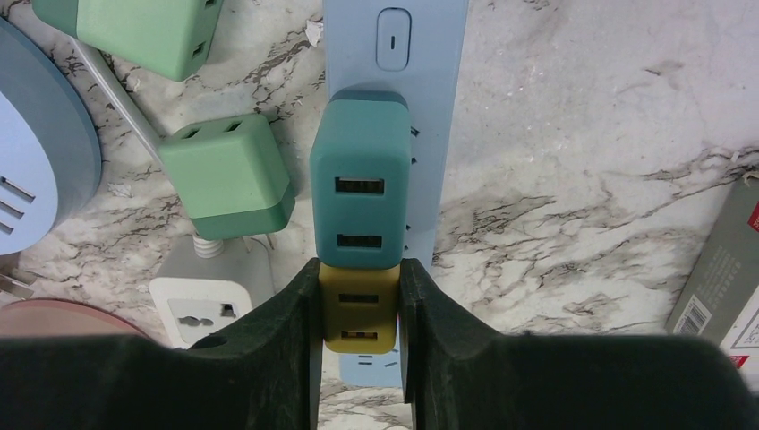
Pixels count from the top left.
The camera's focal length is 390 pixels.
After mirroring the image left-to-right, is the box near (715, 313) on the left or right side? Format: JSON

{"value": "left"}

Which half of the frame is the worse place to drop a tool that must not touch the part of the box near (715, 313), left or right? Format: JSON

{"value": "right"}

